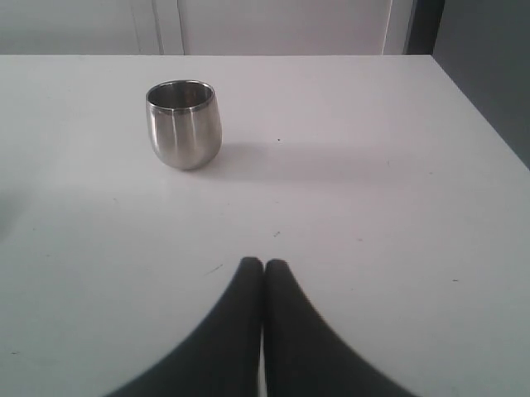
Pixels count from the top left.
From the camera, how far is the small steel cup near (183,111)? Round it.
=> 39 centimetres
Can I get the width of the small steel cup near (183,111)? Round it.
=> 7 centimetres
